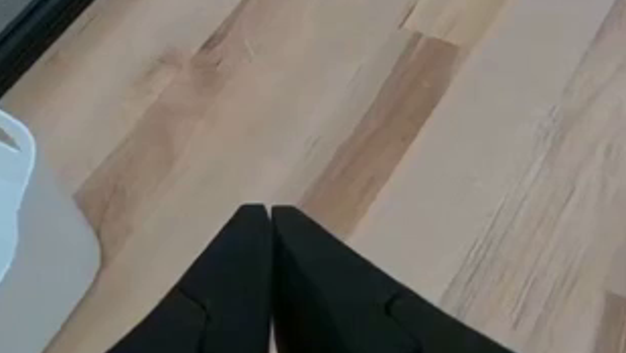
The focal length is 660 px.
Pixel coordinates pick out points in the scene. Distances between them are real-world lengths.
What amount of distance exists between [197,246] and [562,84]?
6.96 inches

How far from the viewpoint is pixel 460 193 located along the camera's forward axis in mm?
287

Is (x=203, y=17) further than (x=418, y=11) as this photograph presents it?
Yes

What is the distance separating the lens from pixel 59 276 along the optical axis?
26.7 centimetres

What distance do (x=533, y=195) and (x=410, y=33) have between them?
10.4 centimetres

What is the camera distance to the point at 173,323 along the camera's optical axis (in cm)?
6.6

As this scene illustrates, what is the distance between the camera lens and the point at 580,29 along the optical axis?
0.32 metres

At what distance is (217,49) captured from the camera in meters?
0.35

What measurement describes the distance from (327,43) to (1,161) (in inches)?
6.87

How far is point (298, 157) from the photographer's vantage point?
0.31 meters

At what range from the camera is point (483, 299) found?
263mm

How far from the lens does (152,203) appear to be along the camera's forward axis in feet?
1.02

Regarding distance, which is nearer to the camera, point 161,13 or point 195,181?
point 195,181

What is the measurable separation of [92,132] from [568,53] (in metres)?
0.24

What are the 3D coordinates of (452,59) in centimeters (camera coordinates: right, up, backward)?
(6.5, 5.6, -32.3)

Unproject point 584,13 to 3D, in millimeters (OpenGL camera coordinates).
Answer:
(125, 77, -324)

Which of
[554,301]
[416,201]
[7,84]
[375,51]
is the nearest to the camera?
[554,301]

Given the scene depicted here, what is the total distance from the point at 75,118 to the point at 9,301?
13.2 centimetres

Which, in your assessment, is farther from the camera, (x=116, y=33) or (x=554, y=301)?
(x=116, y=33)

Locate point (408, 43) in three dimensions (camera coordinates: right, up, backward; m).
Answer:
(0.046, 0.066, -0.333)

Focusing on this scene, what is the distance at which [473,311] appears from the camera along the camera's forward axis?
0.26m

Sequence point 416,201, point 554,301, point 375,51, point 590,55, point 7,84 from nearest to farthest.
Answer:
1. point 554,301
2. point 416,201
3. point 590,55
4. point 375,51
5. point 7,84
